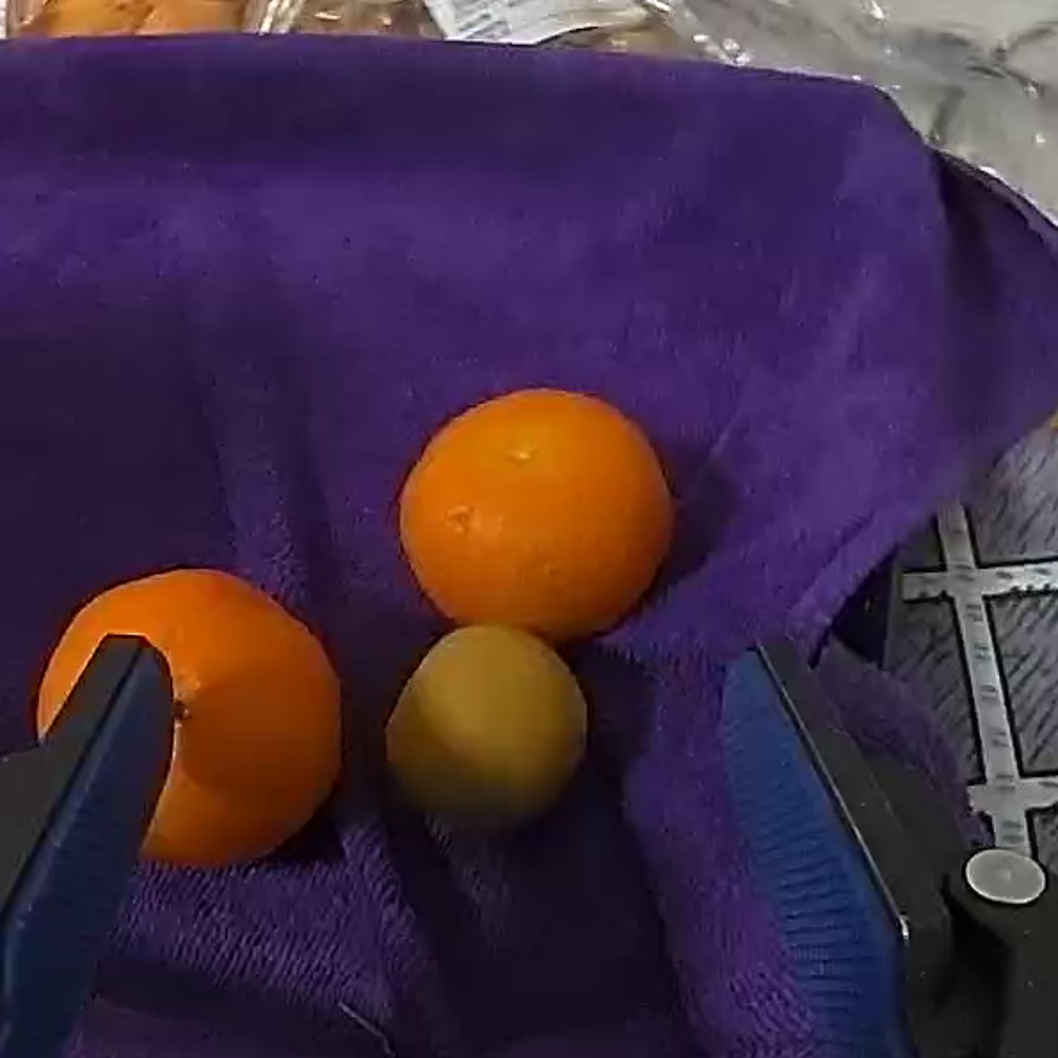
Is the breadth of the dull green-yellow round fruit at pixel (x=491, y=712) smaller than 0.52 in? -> no
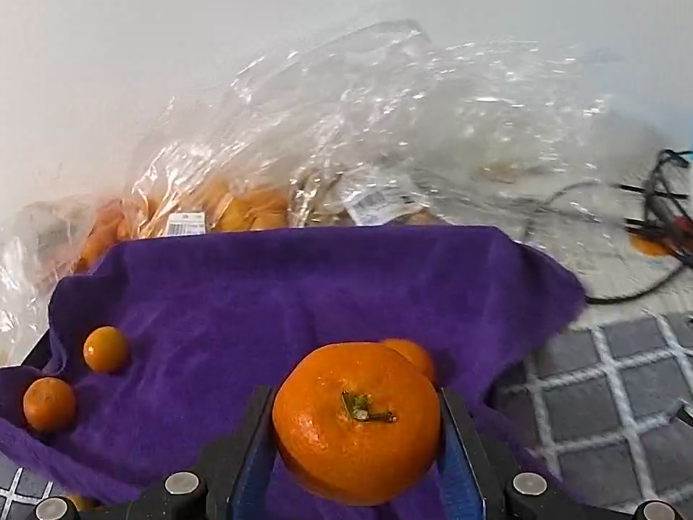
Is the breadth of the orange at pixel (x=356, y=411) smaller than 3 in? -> yes
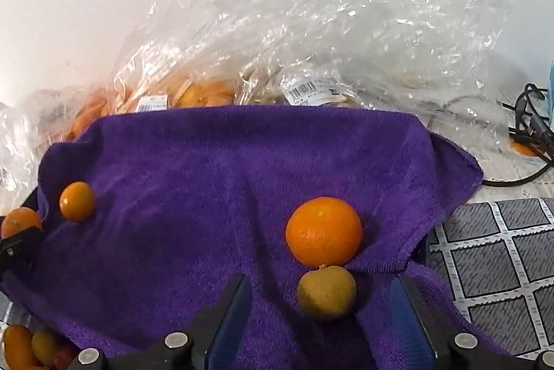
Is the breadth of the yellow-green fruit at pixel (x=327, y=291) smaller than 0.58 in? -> no
